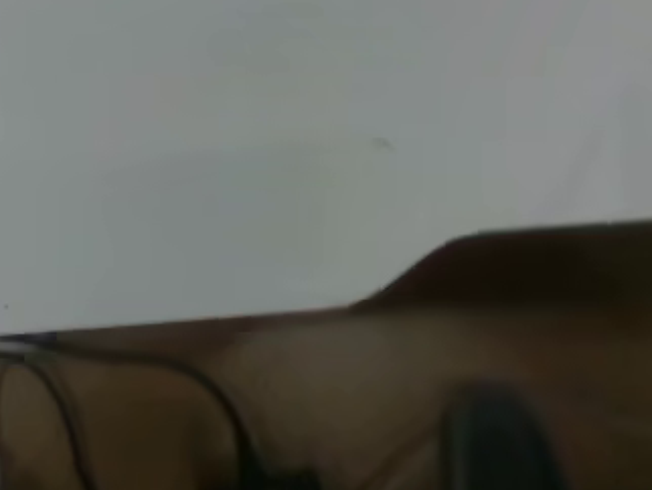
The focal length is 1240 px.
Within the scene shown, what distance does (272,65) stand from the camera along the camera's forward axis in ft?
1.52

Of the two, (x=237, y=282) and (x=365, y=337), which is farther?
(x=365, y=337)

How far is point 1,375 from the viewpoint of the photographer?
1.28m

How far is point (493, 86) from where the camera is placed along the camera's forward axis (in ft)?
1.53

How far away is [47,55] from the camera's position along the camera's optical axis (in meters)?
0.46

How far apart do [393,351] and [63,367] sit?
0.34 meters

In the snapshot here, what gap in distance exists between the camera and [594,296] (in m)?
1.28

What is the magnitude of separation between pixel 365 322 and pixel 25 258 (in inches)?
33.28

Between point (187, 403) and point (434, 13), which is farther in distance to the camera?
point (187, 403)

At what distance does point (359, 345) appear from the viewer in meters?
1.28

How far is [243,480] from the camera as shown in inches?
49.38

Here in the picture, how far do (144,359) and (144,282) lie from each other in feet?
2.77

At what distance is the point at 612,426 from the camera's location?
127.5 centimetres

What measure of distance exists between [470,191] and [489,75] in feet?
0.14

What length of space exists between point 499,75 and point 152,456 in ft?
2.92

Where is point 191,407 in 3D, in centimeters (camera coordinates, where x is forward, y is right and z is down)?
(127.9, -13.9, 16.8)

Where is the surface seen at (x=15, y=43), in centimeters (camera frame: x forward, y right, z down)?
(45.9, -11.7, -7.6)

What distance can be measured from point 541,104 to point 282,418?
2.794ft

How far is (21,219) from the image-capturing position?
45.4 cm

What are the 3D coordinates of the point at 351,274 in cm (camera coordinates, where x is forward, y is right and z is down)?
(45.6, 0.9, 1.1)

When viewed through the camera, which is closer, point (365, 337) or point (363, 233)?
point (363, 233)
